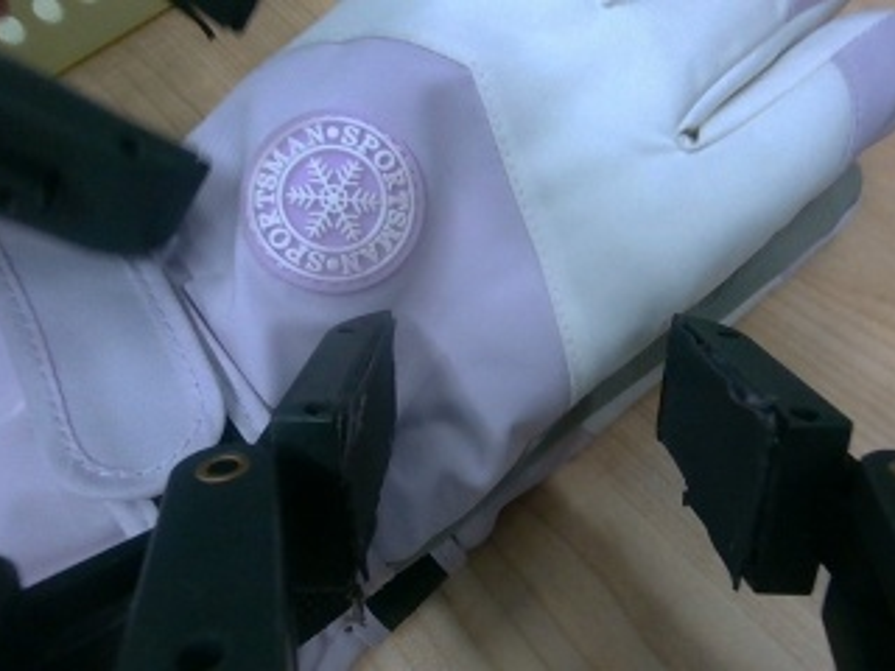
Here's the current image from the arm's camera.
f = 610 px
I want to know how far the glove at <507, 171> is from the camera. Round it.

0.09 m or so.

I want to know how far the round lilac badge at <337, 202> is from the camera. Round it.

0.08 m or so.

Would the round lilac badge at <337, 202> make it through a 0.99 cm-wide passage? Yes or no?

No.

